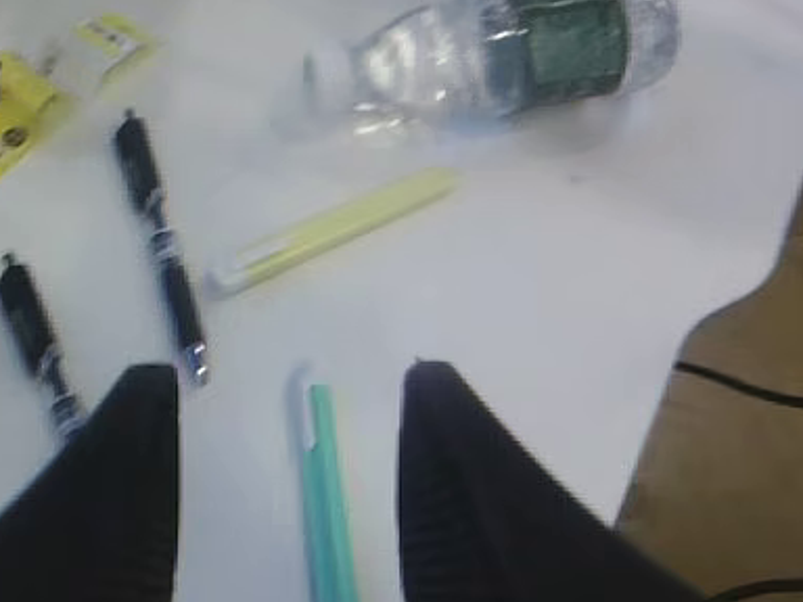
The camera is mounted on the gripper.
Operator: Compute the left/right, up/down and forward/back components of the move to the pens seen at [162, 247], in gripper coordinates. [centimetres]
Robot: 5.2 centimetres left, then 12.2 centimetres down, then 30.7 centimetres forward
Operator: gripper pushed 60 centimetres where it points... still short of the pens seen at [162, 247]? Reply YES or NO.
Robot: NO
